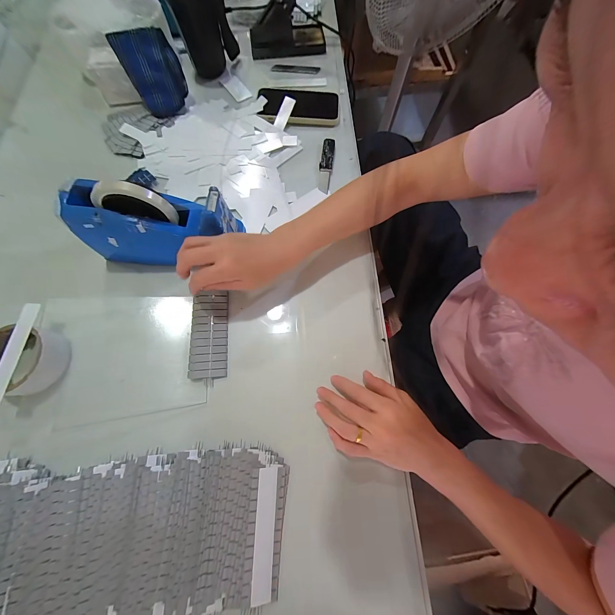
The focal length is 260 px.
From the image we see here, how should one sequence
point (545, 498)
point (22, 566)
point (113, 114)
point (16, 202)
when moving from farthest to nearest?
point (545, 498) > point (113, 114) > point (16, 202) > point (22, 566)

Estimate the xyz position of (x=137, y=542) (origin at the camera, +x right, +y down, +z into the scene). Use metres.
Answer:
(-0.184, 0.255, 0.282)

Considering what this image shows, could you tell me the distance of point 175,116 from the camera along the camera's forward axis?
0.506m

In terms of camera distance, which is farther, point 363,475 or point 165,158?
point 165,158

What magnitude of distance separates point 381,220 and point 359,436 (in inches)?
11.66

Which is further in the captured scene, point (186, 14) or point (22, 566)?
point (186, 14)

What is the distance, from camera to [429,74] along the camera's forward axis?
112.2cm

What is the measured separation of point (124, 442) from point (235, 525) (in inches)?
6.64

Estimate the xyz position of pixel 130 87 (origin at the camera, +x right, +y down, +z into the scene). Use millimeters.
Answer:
(-328, -407, 482)

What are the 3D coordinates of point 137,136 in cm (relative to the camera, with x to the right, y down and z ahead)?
(-31.2, -31.5, 47.8)

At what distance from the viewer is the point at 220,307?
381mm

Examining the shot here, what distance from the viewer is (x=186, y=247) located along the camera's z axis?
30.2 centimetres

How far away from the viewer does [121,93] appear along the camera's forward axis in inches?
19.44

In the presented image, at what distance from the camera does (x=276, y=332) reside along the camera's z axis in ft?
1.231

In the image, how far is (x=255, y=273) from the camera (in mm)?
321

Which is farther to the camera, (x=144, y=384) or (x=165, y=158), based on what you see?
(x=165, y=158)

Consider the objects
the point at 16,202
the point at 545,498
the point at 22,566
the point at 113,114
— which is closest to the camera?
the point at 22,566

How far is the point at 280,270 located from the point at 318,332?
107 millimetres

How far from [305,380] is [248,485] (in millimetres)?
138

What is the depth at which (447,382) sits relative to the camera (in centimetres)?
42.5

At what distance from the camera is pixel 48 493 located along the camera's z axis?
29.1cm

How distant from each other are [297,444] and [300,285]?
0.219 metres

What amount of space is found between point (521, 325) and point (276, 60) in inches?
27.53
